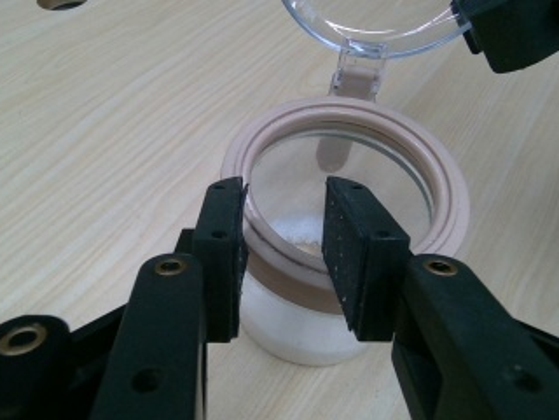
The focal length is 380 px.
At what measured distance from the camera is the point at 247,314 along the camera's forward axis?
0.175 m

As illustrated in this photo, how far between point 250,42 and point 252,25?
0.028m

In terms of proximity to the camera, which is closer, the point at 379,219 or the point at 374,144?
the point at 379,219

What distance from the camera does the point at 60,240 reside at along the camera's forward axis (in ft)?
0.671

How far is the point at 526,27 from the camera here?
11.5 centimetres

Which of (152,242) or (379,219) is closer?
(379,219)

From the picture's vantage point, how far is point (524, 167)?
259 millimetres

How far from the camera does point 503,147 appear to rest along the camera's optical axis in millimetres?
269

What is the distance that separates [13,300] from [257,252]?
15.8 cm

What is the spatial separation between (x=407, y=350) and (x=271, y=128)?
3.32 inches

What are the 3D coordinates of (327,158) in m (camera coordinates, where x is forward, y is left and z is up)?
(0.146, -0.018, 0.020)

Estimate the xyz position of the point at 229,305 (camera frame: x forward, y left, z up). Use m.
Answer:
(0.080, 0.011, -0.020)

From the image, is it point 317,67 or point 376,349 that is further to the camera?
point 317,67

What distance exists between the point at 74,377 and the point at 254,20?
0.346m

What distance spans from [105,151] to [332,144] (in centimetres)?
16.8

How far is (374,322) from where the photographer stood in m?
0.085

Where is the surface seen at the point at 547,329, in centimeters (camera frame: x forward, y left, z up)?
(19.6, -13.4, -6.0)

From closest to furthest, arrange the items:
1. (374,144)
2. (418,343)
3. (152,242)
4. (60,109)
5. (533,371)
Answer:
(533,371), (418,343), (374,144), (152,242), (60,109)

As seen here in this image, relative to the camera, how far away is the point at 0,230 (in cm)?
20.6

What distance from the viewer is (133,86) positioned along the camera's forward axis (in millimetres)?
281

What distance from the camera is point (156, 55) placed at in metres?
0.304

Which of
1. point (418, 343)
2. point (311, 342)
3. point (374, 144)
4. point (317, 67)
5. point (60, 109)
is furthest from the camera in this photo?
point (317, 67)

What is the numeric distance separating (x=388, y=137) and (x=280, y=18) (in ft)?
0.866
